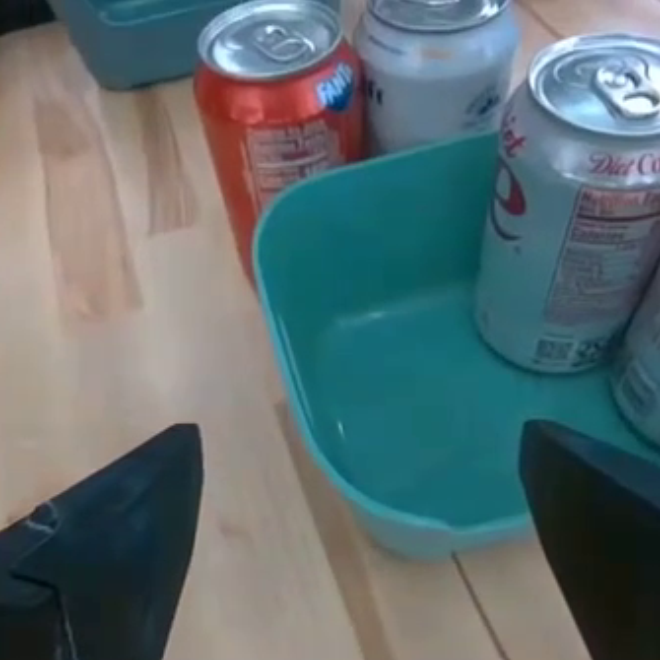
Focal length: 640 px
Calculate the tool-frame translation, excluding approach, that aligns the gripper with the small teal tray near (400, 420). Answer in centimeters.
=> You'd move 2.3 cm to the right and 6.6 cm down.
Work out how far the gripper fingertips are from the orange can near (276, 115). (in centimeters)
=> That's about 16.1 cm.
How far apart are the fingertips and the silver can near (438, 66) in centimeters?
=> 17.7 cm in a straight line.
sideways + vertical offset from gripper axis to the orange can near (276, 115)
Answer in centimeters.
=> The alignment correction needed for the orange can near (276, 115) in the gripper's frame is 2.7 cm to the left and 5.4 cm up.
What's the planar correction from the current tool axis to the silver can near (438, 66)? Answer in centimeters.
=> In the end effector's frame, pointing the fingers straight at the silver can near (438, 66) calls for a shift of 3.2 cm to the right and 7.1 cm up.
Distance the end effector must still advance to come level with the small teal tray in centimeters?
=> Roughly 14.5 cm ahead of the tips.
